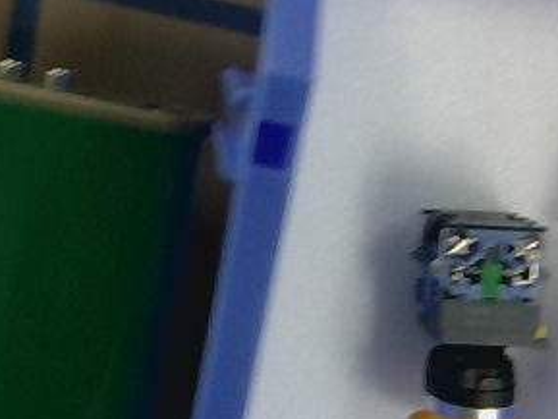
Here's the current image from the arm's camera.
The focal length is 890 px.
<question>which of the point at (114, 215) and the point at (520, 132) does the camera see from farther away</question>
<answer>the point at (520, 132)</answer>
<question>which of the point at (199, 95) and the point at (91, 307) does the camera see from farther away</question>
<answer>the point at (199, 95)</answer>
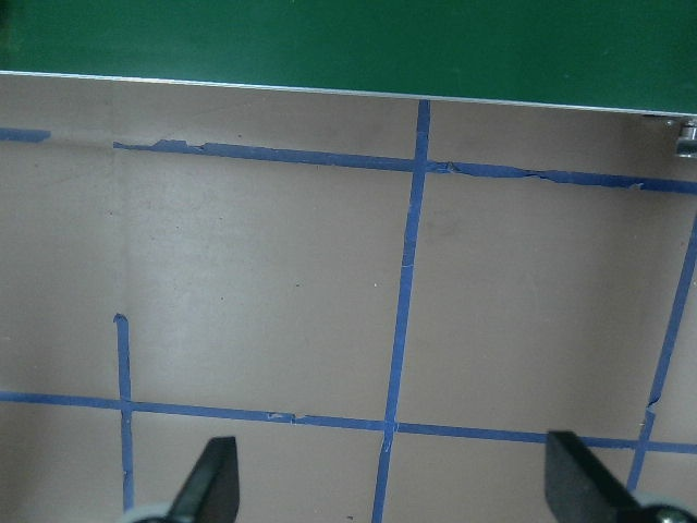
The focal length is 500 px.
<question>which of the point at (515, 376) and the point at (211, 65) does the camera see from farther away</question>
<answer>the point at (515, 376)</answer>
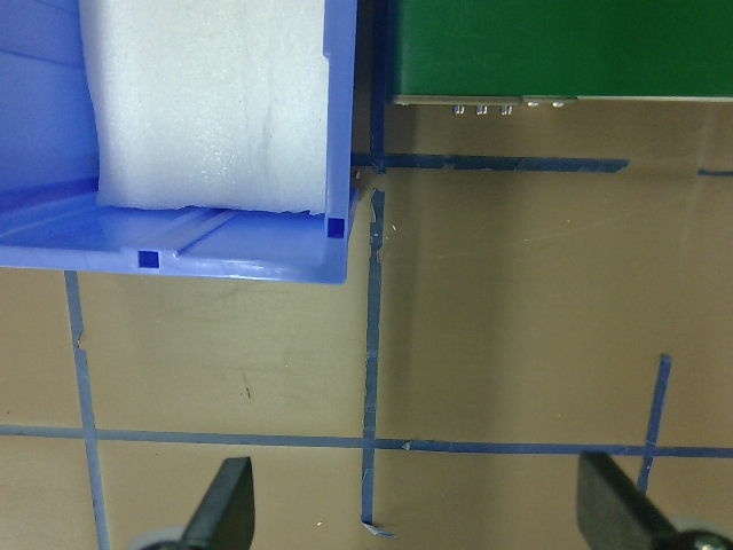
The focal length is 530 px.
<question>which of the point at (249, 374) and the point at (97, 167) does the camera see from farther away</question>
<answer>the point at (249, 374)</answer>
